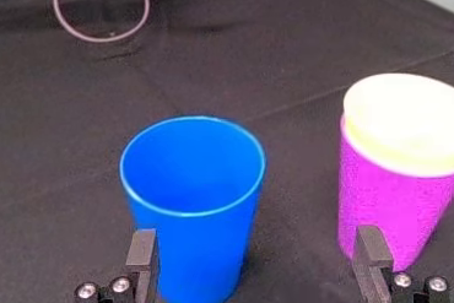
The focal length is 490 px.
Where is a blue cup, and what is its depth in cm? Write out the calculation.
Pixel: (192, 171)
Opposite edges: (177, 118), (233, 290)
Span in pixels = sqrt((233 - 177)^2 + (290 - 118)^2) = 181 px
True span ≈ 9.0 cm
Distance = focal length * true span / span in pixels = 490 * 9.0 / 181 = 24.4 cm
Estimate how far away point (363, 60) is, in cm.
44.9
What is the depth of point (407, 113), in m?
0.227
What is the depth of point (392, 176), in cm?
21.0
